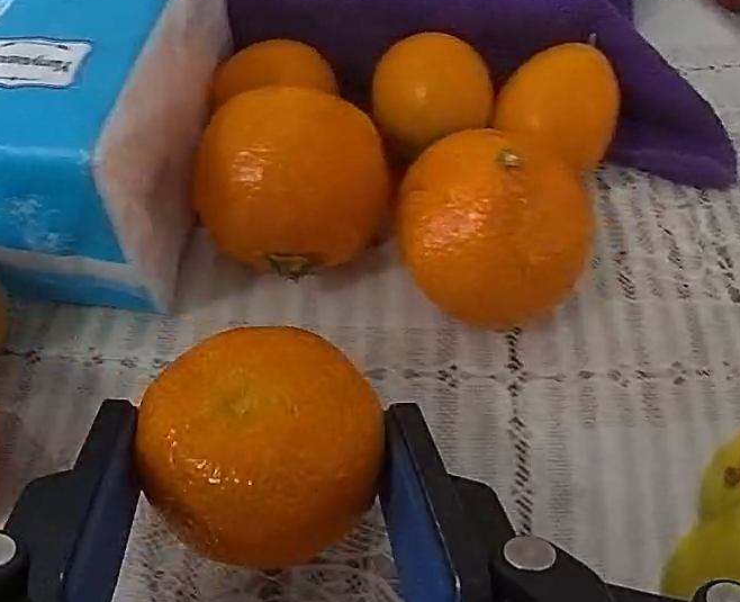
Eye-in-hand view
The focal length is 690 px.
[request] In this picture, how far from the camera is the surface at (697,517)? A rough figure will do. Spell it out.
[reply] Thirteen centimetres.
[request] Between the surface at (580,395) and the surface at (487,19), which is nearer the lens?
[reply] The surface at (580,395).
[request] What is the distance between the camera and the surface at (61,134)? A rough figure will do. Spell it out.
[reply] Eleven centimetres.
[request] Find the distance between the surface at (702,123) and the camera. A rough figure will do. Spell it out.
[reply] Nineteen centimetres.
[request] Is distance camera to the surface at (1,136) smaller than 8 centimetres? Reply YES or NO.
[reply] NO.
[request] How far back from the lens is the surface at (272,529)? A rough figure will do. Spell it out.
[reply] Ten centimetres.
